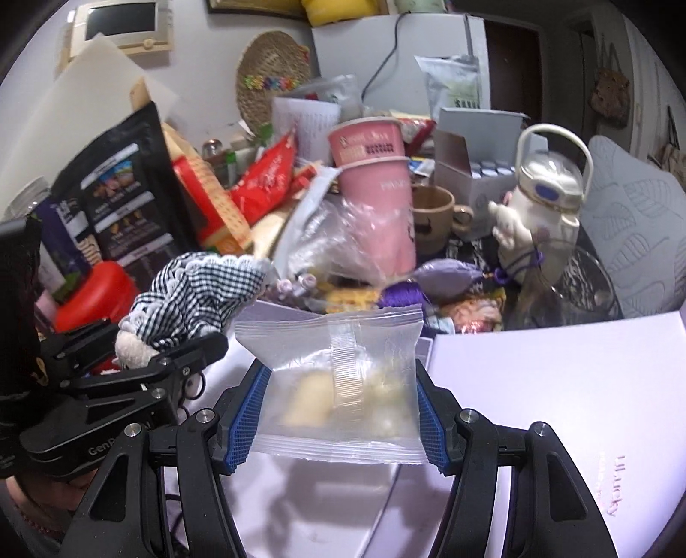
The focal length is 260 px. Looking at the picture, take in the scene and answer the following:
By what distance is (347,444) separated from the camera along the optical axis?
92mm

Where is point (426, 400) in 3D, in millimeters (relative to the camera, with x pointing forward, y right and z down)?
(84, 32, 38)

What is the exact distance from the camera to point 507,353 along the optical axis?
0.478 ft

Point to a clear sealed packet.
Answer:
[339,386]

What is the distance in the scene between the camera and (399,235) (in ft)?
0.79

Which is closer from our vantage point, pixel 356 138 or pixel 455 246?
pixel 356 138

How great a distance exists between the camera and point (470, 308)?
222 millimetres

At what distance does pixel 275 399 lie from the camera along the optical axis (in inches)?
4.00

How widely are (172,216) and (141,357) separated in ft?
0.53

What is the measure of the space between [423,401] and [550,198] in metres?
0.24

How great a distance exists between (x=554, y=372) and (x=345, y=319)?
132 mm

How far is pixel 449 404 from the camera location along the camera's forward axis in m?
0.08

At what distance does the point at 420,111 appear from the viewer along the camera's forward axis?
0.60 meters

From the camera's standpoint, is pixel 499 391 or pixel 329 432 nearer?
pixel 329 432

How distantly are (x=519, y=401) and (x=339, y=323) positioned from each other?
0.12m

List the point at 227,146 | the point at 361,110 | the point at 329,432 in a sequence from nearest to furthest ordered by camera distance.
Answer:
the point at 329,432 < the point at 361,110 < the point at 227,146

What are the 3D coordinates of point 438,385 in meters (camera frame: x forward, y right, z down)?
(0.158, 0.067, 0.061)

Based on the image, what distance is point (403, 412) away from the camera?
0.317 feet
